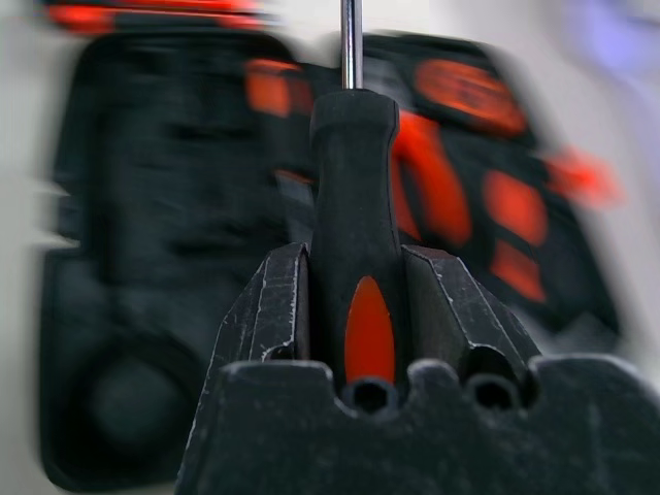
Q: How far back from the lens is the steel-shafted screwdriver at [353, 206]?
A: 9.8 cm
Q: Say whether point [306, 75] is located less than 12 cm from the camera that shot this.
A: No
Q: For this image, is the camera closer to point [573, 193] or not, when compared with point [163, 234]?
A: No
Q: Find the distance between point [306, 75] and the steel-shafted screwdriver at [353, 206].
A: 17.2 cm
